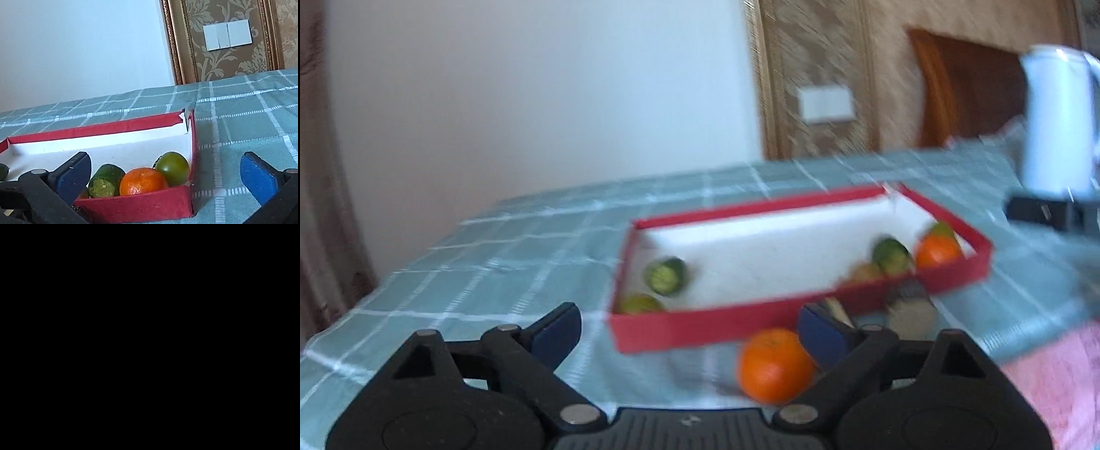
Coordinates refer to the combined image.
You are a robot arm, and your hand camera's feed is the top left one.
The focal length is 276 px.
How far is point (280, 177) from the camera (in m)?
0.09
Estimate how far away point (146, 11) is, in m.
0.97
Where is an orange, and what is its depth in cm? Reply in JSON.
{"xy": [142, 181], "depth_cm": 23.1}
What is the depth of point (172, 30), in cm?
90.0
